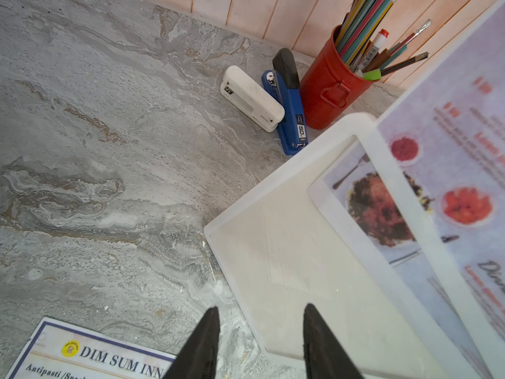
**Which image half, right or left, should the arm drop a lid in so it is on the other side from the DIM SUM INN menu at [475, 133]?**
left

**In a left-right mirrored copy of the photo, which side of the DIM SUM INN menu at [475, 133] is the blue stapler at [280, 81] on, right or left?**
right

